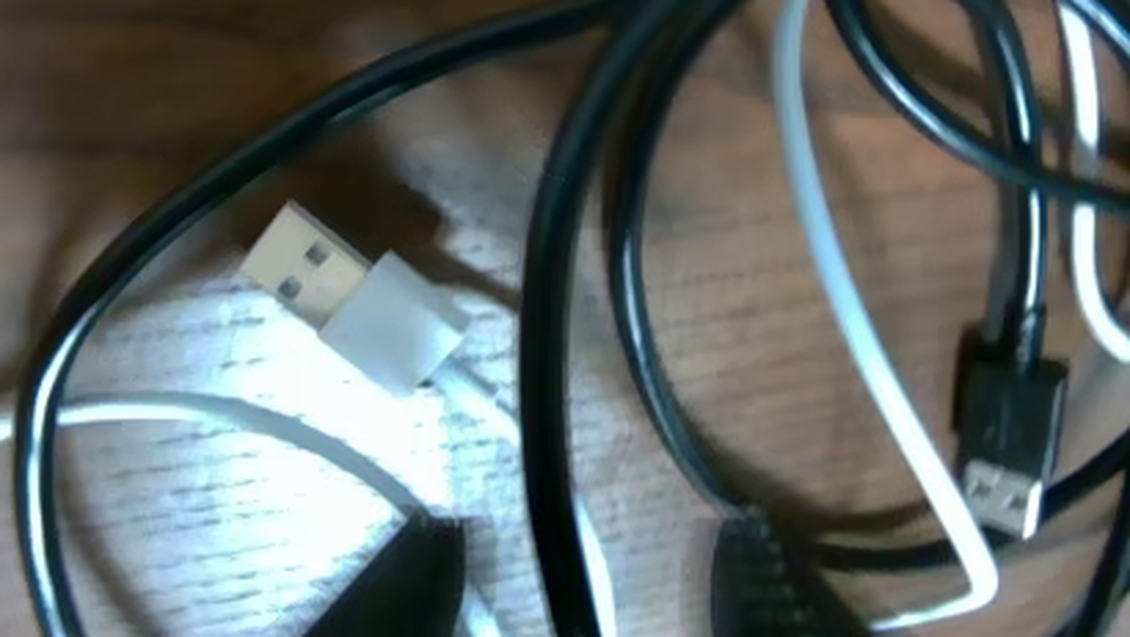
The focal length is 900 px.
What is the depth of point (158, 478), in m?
0.117
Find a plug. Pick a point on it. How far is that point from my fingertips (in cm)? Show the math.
Where the fingertips would meet: at (581, 558), depth ≈ 9.5 cm
Plug: at (1010, 392), depth ≈ 14.8 cm
Ahead = object depth − fingertip depth = 14.8 − 9.5 = 5.3 cm
Right of the fingertips ≈ 7.0 cm
Down from the fingertips ≈ -0.9 cm
Distance = √(ahead² + right² + down²) = √(5.3² + 7.0² + (-0.9)²) = 8.8 cm
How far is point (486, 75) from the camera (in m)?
0.108
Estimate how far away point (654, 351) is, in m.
0.126
